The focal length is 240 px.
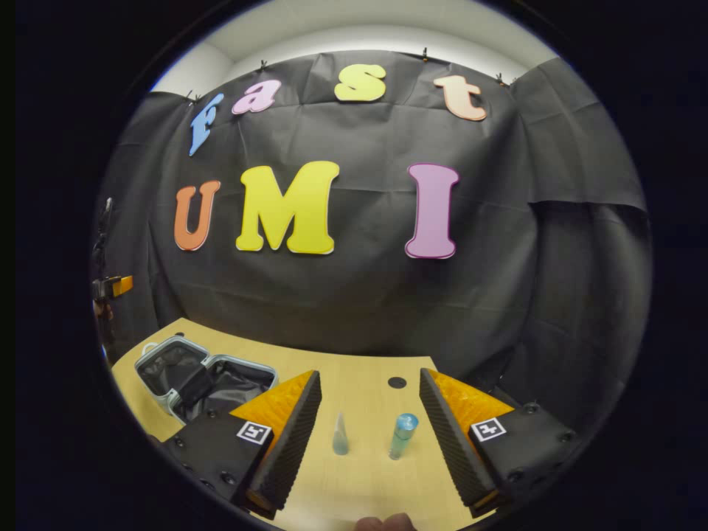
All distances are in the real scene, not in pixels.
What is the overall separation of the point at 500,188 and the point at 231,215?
0.884 meters

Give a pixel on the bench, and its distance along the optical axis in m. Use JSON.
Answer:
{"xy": [370, 383], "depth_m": 0.598}

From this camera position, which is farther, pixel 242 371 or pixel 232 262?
pixel 232 262

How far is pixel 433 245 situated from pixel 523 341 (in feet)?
1.835

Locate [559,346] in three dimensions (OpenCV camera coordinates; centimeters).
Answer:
(67.4, 28.1, 53.7)

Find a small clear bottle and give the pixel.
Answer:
(341, 434)

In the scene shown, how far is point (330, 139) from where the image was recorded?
670mm

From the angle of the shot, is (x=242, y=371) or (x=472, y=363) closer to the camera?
(x=242, y=371)

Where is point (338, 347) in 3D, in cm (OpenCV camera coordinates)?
(-5.3, 31.0, 77.0)

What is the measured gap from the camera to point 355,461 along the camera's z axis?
0.316 m

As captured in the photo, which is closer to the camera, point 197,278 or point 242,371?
point 242,371

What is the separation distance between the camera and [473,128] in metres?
0.615

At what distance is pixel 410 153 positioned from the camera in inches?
25.71

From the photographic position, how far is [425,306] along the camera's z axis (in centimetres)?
71.6

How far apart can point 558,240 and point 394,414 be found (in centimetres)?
79.2

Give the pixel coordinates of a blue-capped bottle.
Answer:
(402, 434)

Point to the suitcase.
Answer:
(207, 383)

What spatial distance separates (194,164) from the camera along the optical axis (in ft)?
2.294

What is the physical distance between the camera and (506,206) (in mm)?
651

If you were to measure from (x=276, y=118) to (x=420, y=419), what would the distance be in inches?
43.69

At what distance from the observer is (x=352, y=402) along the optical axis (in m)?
0.515
